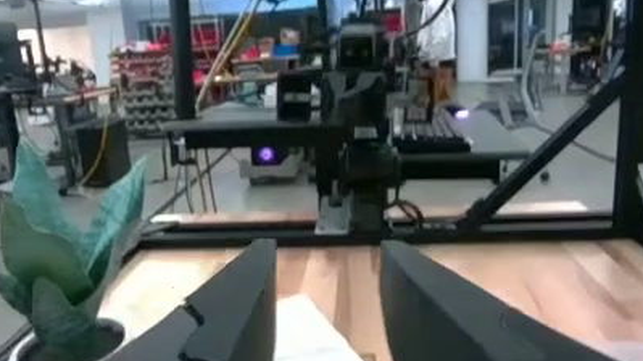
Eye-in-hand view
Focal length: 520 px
pixel (479, 342) depth:
3 inches
nearest pick (pixel (250, 260), the table @ (535, 266)):
Pixel (250, 260)
depth of pixel (572, 15):
173 inches
camera-nearest of pixel (344, 76) and pixel (519, 329):
Pixel (519, 329)
pixel (100, 350) range from camera:
17 inches
